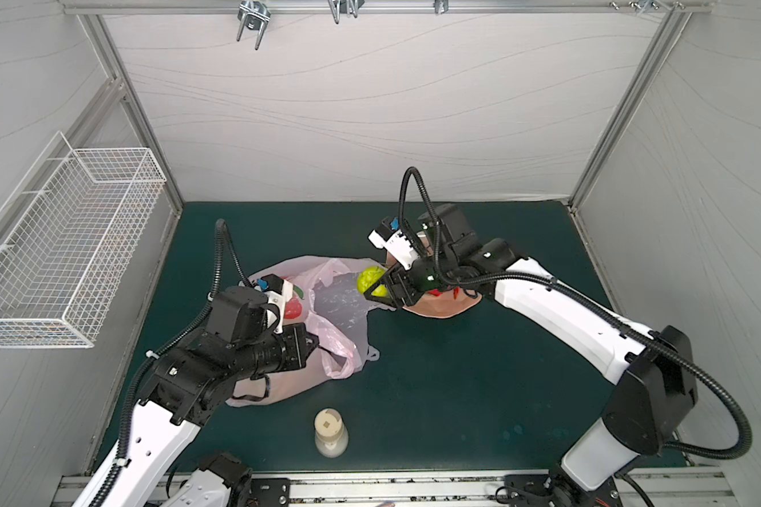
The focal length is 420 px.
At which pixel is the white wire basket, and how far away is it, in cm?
(48, 264), 70.3 cm
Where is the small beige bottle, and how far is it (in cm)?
(331, 440), 74.6 cm
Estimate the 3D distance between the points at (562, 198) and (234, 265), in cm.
105.0
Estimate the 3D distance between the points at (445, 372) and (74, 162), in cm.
84.9
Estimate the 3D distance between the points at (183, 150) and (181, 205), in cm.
19.9
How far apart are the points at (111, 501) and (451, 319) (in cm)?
68.1
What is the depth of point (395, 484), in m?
0.777
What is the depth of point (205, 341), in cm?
52.4
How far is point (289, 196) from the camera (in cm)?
124.5
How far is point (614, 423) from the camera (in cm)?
49.5
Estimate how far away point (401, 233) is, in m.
0.720
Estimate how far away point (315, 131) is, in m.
1.093
